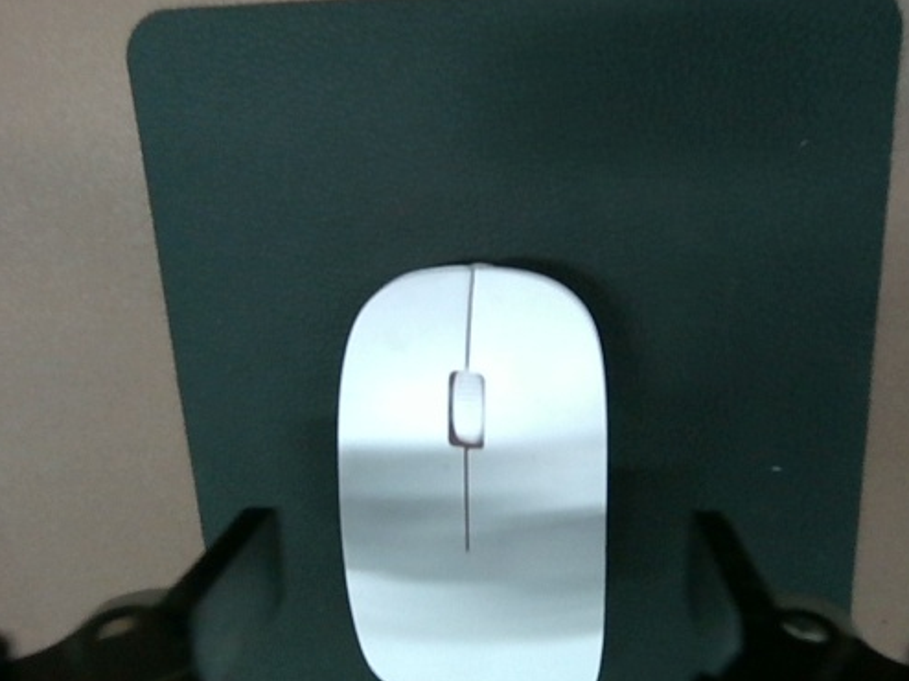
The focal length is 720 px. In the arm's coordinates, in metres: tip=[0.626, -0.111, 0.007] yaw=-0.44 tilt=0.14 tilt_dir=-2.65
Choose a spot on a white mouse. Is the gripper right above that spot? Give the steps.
White mouse: pixel (470, 477)
Spot straight below the gripper: (483, 551)
Error right in the picture ~ 0.001 m
Error up in the picture ~ 0.027 m
Picture right, in the arm's axes = (cos(yaw), sin(yaw)) = (cos(-0.44), sin(-0.44)) = (0.905, -0.426)
Picture up, in the arm's axes = (-sin(yaw), cos(yaw)) = (0.426, 0.905)
Move = error right * picture right + error up * picture up = 0.001 * (0.905, -0.426) + 0.027 * (0.426, 0.905) = (0.012, 0.024) m
New position = tip + move = (0.626, -0.111) + (0.012, 0.024) = (0.638, -0.087) m
Distance to move = sqrt(0.012**2 + 0.024**2) = 0.027 m
Lined up (within 0.02 m)? 0.027 >= 0.02, so no
